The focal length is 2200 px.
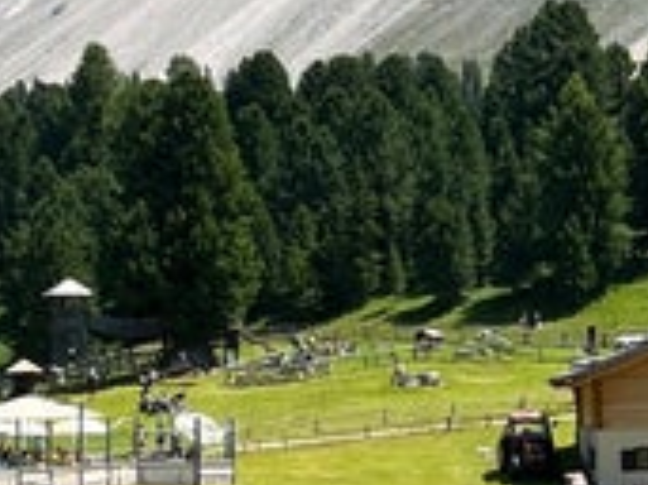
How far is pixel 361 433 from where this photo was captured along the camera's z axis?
7896cm

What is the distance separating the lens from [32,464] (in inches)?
2154

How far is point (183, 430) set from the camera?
60510 millimetres

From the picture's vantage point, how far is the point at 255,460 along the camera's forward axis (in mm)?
72870

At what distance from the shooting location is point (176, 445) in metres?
60.2

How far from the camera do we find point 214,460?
59.7 m
